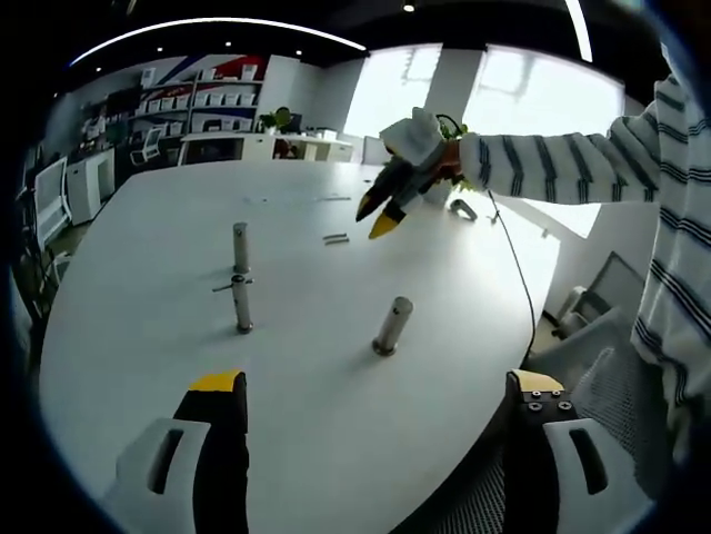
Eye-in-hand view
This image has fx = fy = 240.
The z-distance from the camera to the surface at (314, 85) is 3902 millimetres.
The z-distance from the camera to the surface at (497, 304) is 377 millimetres.
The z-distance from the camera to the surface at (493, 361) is 259 millimetres.
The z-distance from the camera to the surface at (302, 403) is 168 millimetres.
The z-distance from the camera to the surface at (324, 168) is 972 millimetres.
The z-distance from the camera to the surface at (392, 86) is 2779 millimetres.
